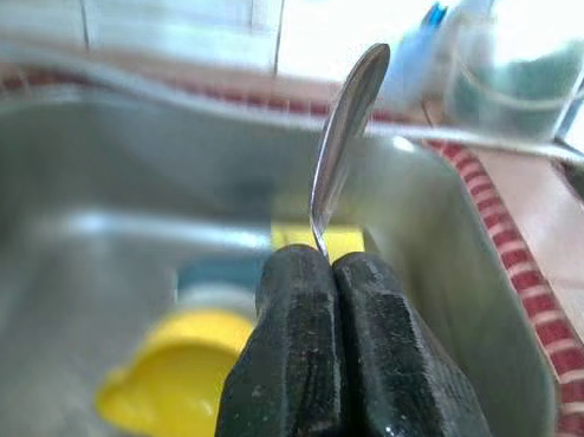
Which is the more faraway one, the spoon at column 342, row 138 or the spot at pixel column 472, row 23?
spot at pixel column 472, row 23

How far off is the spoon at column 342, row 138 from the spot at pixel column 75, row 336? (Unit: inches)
13.9

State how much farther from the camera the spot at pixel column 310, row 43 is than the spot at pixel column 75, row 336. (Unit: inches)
2.9

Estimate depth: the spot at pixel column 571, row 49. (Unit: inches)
14.3

